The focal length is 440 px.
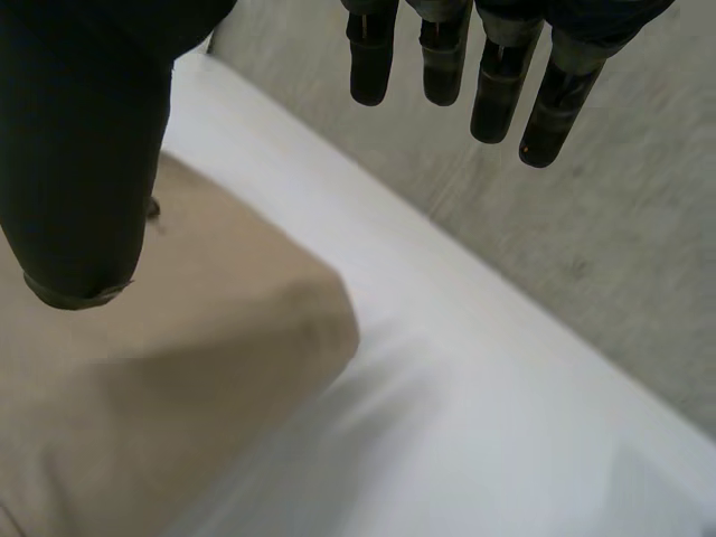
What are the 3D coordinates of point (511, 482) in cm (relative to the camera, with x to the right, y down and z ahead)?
(9.6, 13.2, 26.5)

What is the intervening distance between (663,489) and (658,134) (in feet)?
1.228

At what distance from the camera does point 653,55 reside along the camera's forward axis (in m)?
0.486

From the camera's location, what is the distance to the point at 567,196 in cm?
56.0

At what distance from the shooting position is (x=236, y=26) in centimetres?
83.9

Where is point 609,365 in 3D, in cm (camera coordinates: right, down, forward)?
(27.4, 10.8, 46.9)

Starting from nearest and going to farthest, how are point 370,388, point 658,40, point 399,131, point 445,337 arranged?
point 370,388
point 445,337
point 658,40
point 399,131

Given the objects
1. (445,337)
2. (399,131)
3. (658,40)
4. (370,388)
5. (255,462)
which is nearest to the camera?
(255,462)

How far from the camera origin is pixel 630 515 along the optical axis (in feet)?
0.954

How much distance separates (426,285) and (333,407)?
0.661 ft

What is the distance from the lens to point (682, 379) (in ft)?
1.708

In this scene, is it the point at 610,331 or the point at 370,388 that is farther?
the point at 610,331

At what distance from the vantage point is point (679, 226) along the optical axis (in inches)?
19.61

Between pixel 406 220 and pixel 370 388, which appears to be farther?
pixel 406 220

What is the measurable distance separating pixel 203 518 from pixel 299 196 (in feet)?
1.091

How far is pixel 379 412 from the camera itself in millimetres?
262

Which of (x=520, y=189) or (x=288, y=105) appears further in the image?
(x=288, y=105)

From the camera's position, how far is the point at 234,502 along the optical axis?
0.186 meters

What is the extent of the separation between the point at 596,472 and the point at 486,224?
1.234ft

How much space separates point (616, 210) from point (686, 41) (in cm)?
18.8

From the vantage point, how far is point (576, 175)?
0.550 m

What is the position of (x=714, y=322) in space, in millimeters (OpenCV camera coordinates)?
(408, 66, 494)

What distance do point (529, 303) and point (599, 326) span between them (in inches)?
4.51
